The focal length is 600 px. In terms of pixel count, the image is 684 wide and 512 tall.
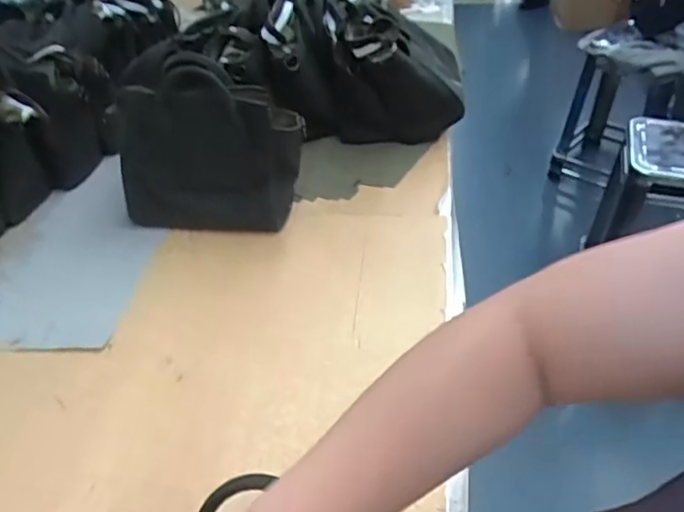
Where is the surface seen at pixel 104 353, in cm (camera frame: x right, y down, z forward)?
(-28.4, 11.6, 71.6)

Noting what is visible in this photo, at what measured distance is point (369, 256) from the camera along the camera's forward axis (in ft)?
2.729

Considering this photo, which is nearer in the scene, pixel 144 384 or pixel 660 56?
pixel 144 384

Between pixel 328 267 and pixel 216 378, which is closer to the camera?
pixel 216 378

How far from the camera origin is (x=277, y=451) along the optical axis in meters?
0.621

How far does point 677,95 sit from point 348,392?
198.2cm

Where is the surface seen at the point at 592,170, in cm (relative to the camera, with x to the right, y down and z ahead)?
(92.3, -31.5, 221.3)

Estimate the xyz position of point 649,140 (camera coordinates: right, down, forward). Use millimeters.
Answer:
(742, -278, 1446)

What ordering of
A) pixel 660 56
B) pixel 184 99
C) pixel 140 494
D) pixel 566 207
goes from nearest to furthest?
1. pixel 140 494
2. pixel 184 99
3. pixel 660 56
4. pixel 566 207

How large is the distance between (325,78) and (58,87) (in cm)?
42.0

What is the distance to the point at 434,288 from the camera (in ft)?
2.578

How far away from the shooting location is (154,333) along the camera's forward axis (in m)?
0.740

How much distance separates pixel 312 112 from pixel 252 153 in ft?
0.983

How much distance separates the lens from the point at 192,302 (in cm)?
77.9

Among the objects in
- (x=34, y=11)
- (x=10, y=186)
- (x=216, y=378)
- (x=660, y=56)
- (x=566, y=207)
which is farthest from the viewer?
(x=566, y=207)

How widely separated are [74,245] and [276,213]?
0.973 ft

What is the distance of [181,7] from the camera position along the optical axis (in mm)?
1653

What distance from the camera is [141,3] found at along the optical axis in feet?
3.760

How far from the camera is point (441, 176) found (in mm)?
988

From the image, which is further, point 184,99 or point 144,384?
point 184,99

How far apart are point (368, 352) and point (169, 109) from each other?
0.422 metres

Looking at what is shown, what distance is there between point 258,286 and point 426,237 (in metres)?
0.255

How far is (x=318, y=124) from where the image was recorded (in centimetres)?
110.8
